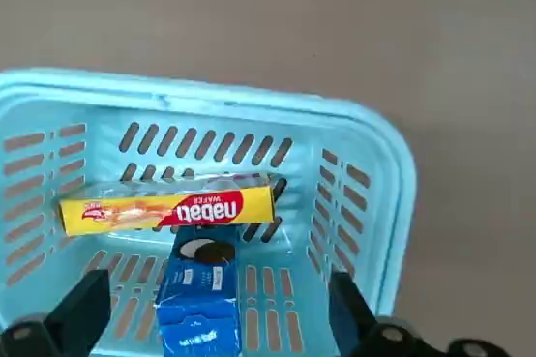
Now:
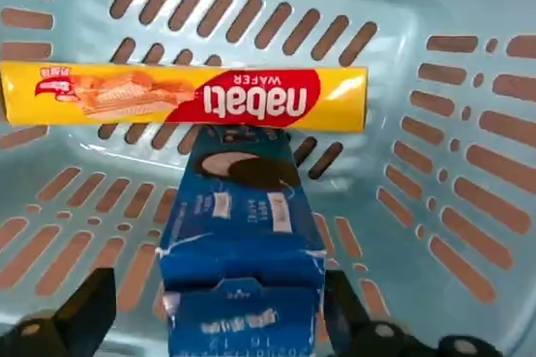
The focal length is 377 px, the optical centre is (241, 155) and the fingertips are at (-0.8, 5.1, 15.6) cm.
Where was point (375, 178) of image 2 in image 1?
[305, 240]
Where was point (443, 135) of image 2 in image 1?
[329, 216]
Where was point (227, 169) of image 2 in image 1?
[194, 253]
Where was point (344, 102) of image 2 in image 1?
[259, 207]
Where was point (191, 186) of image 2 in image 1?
[172, 265]
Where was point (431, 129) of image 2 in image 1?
[325, 210]
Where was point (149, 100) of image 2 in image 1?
[146, 216]
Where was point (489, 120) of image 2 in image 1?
[343, 210]
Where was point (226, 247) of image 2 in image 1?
[187, 301]
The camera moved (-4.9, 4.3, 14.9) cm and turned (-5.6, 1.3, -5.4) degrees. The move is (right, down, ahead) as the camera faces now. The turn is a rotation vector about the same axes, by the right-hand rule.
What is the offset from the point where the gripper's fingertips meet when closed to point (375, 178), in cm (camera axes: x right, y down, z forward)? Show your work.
Match in image 1: (305, 240)
Lens distortion: small
Without the rotation = (305, 240) rotated by (5.6, -1.3, 5.4) degrees = (289, 207)
Disparity in x = 289 − 375 = -86 px
Pixels from centre = 289 − 241 = 48 px
Depth = (focal length × move right − pixels from centre × move ahead) ÷ disparity = (377 × (-4.9) − 48 × 14.9) ÷ (-86) = (-1847.3 − 715.2) ÷ (-86) = -2562.5 ÷ (-86) = 29.8 cm
Right of the camera = (x − centre x) × depth ÷ focal length = (375 − 241) × 29.8 ÷ 377 = 10.6 cm
Down from the camera = (y − centre y) × depth ÷ focal length = (178 − 155) × 29.8 ÷ 377 = 1.8 cm
From the fingertips = (right, down, depth) − fingertips = (10.6, 1.8, 29.8) − (-0.8, 5.1, 15.6) = (11.4, -3.3, 14.2) cm
Would the fingertips close on that exact spot? no
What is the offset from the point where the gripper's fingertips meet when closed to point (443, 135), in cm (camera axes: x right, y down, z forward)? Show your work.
Match in image 1: (329, 216)
Lens distortion: small
Without the rotation = (329, 216) rotated by (5.6, -1.3, 5.4) degrees = (315, 186)
Disparity in x = 315 − 443 = -128 px
Pixels from centre = 315 − 241 = 74 px
Depth = (focal length × move right − pixels from centre × move ahead) ÷ disparity = (377 × (-4.9) − 74 × 14.9) ÷ (-128) = (-1847.3 − 1102.6) ÷ (-128) = -2949.9 ÷ (-128) = 23.0 cm
Right of the camera = (x − centre x) × depth ÷ focal length = (443 − 241) × 23.0 ÷ 377 = 12.3 cm
Down from the camera = (y − centre y) × depth ÷ focal length = (135 − 155) × 23.0 ÷ 377 = -1.2 cm
From the fingertips = (right, down, depth) − fingertips = (12.3, -1.2, 23.0) − (-0.8, 5.1, 15.6) = (13.1, -6.3, 7.4) cm
Would the fingertips close on that exact spot? no
